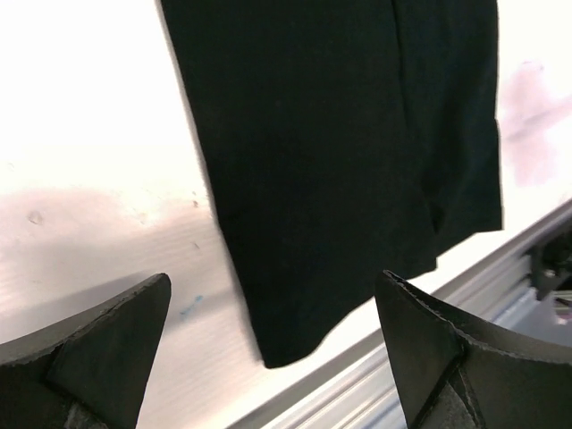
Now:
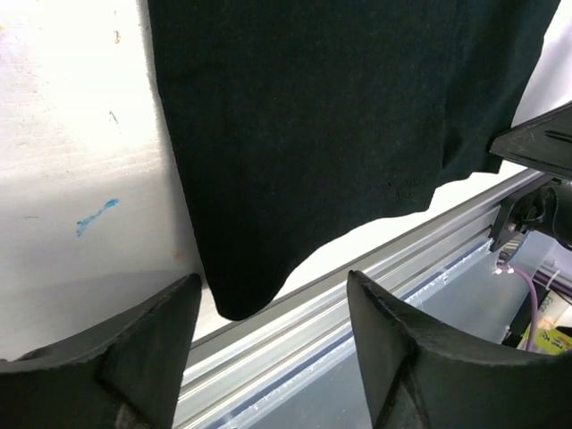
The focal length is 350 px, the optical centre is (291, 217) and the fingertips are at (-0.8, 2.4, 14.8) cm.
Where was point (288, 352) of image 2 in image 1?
[346, 415]
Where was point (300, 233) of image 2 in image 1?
[328, 304]
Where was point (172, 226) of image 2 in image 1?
[237, 311]
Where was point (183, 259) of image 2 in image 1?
[246, 334]
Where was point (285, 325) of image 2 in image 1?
[338, 388]
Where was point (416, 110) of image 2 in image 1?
[400, 197]
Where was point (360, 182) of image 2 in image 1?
[370, 257]
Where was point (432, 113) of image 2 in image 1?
[413, 196]
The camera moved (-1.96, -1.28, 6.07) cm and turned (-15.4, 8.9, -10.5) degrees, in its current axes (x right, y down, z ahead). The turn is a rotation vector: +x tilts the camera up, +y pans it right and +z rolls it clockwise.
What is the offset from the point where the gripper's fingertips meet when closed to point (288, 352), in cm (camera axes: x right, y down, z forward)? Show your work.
Same point in image 1: (346, 415)
Lens distortion: small
With the camera's turn undone = (346, 415) rotated by (15.4, -8.9, 10.5) degrees = (263, 306)
Disparity in y = 306 - 352 = -46 px
Pixels from centre = 306 - 217 = 89 px
Depth = (focal length * move down - pixels from centre * move ahead) / disparity = (350 * (-1.28) - 89 * 6.07) / (-46) = (-448 - 540.23) / (-46) = -988.23 / (-46) = 21.5 cm
Right of the camera = (x - centre x) * depth / focal length = (288 - 291) * 21.5 / 350 = -0.2 cm
Down from the camera = (y - centre y) * depth / focal length = (352 - 217) * 21.5 / 350 = 8.3 cm
From the fingertips = (right, down, depth) - fingertips = (-0.2, 8.3, 21.5) - (-0.8, 2.4, 14.8) = (0.6, 5.9, 6.7) cm
Would the fingertips close on that exact spot? no
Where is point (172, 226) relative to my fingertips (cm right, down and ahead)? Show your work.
Same point in image 1: (237, 311)
Lens distortion: small
With the camera's turn undone = (237, 311) rotated by (15.4, -8.9, 10.5) degrees = (174, 200)
Disparity in y = 200 - 226 = -26 px
Pixels from centre = 200 - 217 = -17 px
Depth = (focal length * move down - pixels from centre * move ahead) / disparity = (350 * (-1.28) - (-17) * 6.07) / (-26) = (-448 - (-103.19)) / (-26) = -344.81 / (-26) = 13.3 cm
Right of the camera = (x - centre x) * depth / focal length = (172 - 291) * 13.3 / 350 = -4.5 cm
Down from the camera = (y - centre y) * depth / focal length = (226 - 217) * 13.3 / 350 = 0.3 cm
From the fingertips = (right, down, depth) - fingertips = (-4.5, 0.3, 13.3) - (-0.8, 2.4, 14.8) = (-3.7, -2.1, -1.5) cm
Would the fingertips close on that exact spot? no
